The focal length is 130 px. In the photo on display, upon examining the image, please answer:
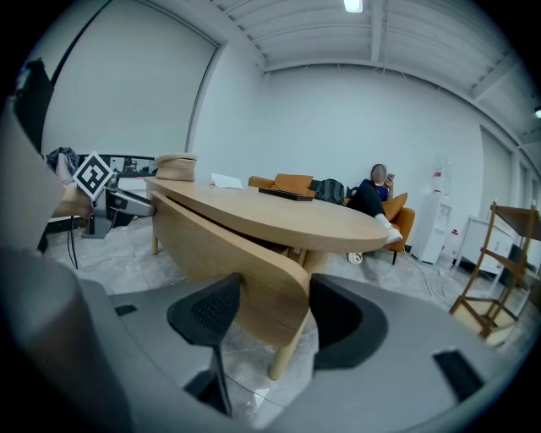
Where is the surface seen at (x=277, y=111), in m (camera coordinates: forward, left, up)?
(1.768, -0.066, 1.703)

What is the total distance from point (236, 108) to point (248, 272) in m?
2.271

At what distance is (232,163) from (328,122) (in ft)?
5.031

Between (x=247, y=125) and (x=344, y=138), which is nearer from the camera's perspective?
(x=344, y=138)

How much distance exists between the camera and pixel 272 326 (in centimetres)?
10.3

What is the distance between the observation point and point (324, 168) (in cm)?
160.3

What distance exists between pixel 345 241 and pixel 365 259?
121.0cm

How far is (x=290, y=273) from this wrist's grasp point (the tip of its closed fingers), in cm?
3.0

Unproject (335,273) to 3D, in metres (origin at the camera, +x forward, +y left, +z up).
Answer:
(0.745, -0.403, -0.389)

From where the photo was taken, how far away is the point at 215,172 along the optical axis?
1.630 meters

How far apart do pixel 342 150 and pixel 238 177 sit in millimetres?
1601

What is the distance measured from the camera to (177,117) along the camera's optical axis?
107.8cm

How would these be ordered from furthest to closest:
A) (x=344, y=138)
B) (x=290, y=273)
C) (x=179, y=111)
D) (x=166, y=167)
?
(x=344, y=138) → (x=179, y=111) → (x=166, y=167) → (x=290, y=273)

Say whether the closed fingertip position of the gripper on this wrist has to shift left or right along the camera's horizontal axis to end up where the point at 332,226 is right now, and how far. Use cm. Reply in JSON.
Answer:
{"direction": "right", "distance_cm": 7.4}

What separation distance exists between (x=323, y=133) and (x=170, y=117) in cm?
194.4

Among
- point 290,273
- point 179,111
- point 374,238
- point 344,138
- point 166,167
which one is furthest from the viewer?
point 344,138

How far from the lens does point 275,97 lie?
173.9cm

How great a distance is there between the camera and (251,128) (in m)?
1.938

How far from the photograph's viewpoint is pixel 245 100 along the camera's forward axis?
163.2 centimetres

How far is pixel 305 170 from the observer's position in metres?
1.719

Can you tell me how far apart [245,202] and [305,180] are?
1.524 meters

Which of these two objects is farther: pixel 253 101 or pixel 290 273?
pixel 253 101

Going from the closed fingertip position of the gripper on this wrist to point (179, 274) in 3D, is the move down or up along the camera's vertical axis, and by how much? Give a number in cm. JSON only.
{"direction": "down", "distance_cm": 24.5}

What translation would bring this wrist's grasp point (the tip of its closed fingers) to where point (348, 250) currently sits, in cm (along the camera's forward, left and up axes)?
(0.1, -7.8, 1.9)

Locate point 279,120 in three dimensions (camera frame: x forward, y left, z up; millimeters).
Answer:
(1778, -92, 1508)

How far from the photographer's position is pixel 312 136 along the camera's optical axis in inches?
63.14

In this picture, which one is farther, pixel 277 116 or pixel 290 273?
pixel 277 116
